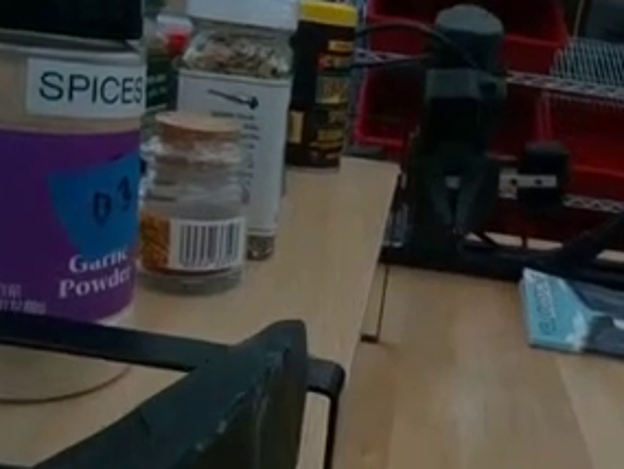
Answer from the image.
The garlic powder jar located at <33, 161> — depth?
17.0cm
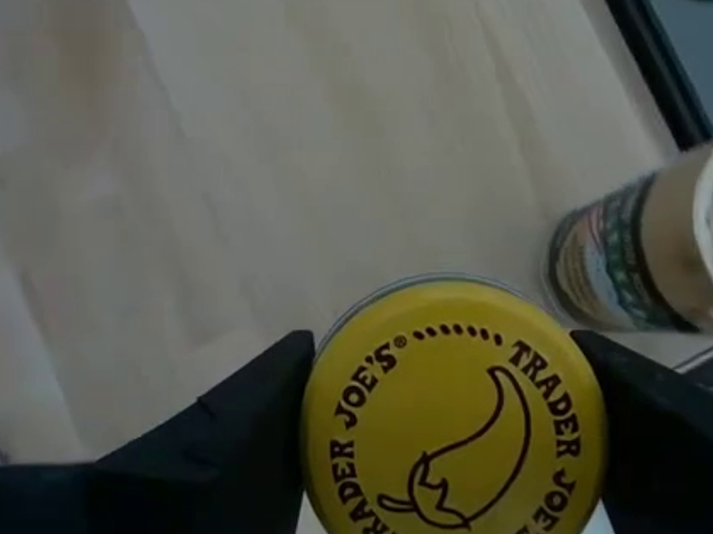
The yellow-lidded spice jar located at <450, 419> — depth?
7.9cm
